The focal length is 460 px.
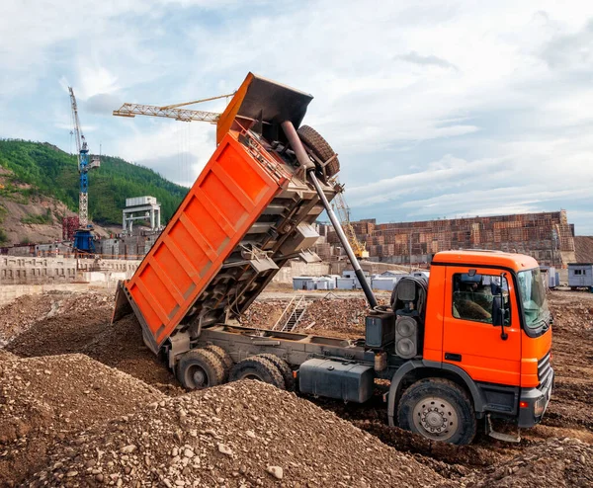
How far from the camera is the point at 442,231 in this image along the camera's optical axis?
151ft

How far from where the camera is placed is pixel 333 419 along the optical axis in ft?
16.2

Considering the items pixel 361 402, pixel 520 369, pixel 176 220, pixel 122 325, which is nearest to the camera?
pixel 520 369

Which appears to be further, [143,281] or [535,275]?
[143,281]

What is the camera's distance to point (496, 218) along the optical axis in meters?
43.3

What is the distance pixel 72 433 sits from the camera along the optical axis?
14.8 feet

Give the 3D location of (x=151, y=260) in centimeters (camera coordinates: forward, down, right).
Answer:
(766, 27, -243)

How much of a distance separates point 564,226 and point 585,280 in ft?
53.4

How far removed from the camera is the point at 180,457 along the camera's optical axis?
3.68 m

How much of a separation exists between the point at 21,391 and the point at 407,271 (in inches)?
1327

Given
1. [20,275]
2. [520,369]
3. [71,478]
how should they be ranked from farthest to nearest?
[20,275] → [520,369] → [71,478]

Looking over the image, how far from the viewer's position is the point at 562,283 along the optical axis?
32062 millimetres

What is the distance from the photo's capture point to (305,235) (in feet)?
24.2

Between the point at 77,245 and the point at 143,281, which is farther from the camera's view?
the point at 77,245

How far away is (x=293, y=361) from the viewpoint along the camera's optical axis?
691cm

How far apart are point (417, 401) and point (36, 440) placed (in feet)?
13.3

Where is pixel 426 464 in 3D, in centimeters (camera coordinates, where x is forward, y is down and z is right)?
(473, 230, 135)

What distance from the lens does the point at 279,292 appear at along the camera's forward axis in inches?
1030

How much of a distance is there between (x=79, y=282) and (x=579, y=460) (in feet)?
82.9

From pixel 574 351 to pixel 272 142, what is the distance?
915 centimetres

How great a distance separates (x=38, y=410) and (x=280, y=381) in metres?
3.08

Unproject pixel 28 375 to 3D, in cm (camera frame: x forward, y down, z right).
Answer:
(540, 156, -318)

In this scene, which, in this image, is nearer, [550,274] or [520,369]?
[520,369]
